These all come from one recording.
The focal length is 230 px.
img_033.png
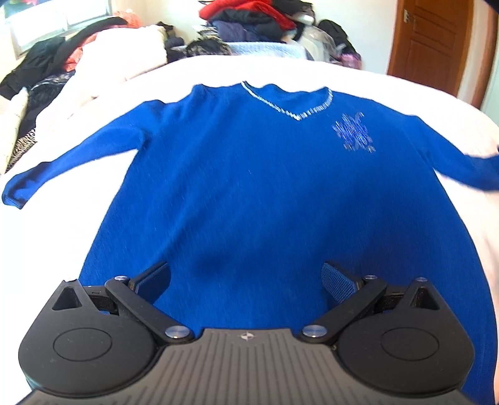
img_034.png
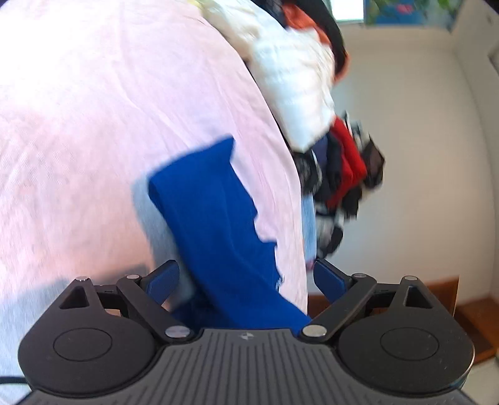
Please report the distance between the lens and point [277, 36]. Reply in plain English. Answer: Its depth is about 0.397 metres.
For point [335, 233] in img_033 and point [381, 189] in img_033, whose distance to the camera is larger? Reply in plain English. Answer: Farther: point [381, 189] in img_033
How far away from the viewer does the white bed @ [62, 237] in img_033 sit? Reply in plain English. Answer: Roughly 0.190 metres.
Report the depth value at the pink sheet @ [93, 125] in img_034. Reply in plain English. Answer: Maybe 0.116 metres.
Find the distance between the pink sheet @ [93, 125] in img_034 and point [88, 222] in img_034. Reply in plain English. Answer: Approximately 0.060 metres.
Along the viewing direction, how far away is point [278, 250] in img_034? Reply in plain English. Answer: Its depth is about 0.433 metres.
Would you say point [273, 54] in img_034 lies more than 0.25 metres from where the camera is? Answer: Yes
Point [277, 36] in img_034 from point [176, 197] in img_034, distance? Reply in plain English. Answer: Approximately 0.438 metres.
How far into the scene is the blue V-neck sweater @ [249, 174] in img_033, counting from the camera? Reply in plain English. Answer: Close to 0.229 metres.
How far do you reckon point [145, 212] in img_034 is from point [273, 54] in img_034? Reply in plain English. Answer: Around 0.427 metres.
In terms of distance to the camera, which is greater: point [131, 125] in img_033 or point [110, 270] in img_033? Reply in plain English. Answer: Looks like point [131, 125] in img_033.
